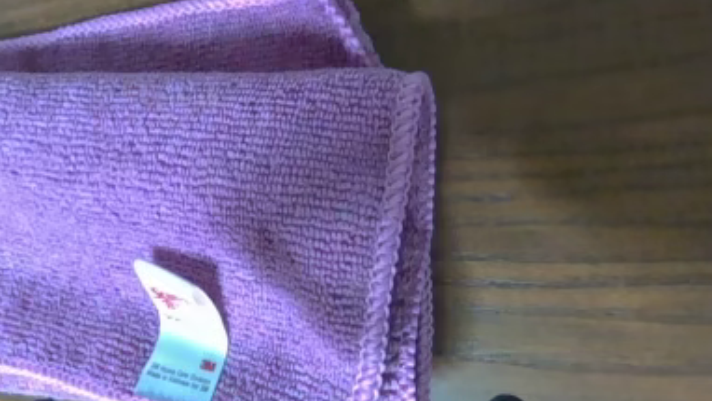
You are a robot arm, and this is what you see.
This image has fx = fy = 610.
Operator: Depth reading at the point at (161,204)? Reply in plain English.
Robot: 13.1 centimeters from the camera.
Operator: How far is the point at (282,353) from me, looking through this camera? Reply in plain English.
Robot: It's roughly 12.5 centimeters from the lens.
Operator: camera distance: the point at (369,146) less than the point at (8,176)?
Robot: yes
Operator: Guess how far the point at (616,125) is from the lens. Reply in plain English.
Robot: Roughly 14.4 centimeters.
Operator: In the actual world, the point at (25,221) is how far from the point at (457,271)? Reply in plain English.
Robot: Approximately 11.3 centimeters.
